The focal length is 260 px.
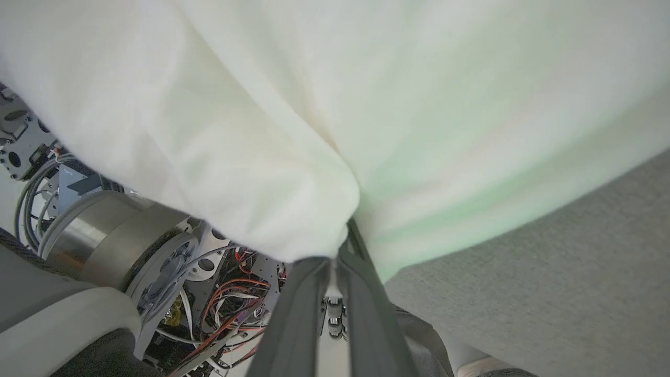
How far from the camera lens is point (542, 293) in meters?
0.115

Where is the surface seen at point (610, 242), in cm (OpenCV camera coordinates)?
(11.1, 2.2, 9.7)

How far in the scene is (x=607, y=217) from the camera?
0.301 feet

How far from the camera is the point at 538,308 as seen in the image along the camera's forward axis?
11.9 cm

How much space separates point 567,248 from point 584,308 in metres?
0.040

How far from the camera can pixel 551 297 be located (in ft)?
0.375

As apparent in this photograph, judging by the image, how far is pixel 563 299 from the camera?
0.114 metres

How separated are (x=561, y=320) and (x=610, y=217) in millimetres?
60

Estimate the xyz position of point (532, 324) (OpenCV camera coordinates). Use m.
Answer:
(0.098, 0.067, 0.123)

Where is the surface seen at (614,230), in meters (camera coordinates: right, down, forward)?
(0.109, 0.016, 0.094)

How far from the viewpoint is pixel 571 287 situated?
11.0 centimetres

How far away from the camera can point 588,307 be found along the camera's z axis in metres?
0.113

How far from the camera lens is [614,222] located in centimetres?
9.2

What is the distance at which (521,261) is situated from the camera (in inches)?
4.27

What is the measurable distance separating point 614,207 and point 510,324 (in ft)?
0.243
